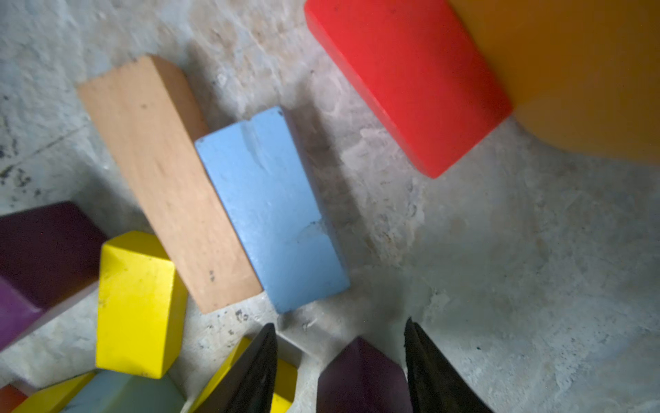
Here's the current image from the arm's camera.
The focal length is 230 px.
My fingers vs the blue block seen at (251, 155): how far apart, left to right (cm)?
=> Left by 2.6 cm.
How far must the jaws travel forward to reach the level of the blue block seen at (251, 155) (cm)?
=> ~0.5 cm.
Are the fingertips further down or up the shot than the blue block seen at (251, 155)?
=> Down.
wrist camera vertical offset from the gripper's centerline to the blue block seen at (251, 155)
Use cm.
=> Up by 6.9 cm.
